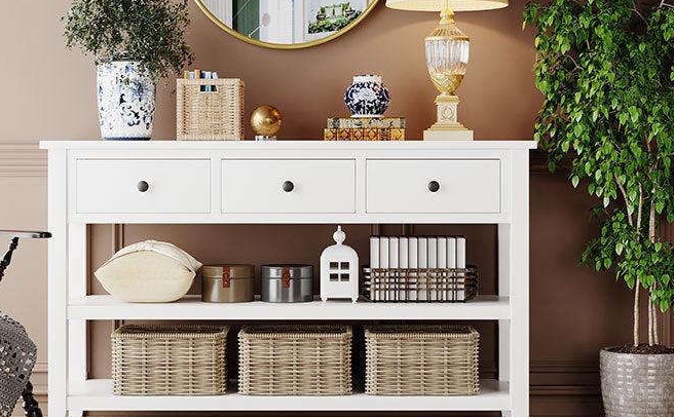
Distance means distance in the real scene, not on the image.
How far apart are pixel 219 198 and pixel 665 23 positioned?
58.7 inches

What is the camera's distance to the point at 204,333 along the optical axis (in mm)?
3052

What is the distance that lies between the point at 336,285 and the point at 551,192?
0.86 m

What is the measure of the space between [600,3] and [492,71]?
431 mm

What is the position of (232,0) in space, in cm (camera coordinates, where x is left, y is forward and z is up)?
(36, 336, 71)

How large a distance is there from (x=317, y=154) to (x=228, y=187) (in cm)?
29

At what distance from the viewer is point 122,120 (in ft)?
10.0

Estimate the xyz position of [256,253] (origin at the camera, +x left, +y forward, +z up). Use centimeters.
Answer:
(28, 341, -16)

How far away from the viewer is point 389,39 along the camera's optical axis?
341 centimetres

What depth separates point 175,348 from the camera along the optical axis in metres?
3.00

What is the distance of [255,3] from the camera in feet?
11.0

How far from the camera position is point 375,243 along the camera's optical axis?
3098mm

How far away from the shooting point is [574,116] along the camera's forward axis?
121 inches

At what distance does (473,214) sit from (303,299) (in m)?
0.58

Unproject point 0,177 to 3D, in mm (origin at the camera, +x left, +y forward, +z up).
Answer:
(1166, 3352, 109)

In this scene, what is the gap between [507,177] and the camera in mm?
3021

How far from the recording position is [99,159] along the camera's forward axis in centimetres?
295

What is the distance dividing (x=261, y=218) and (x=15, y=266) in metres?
0.99
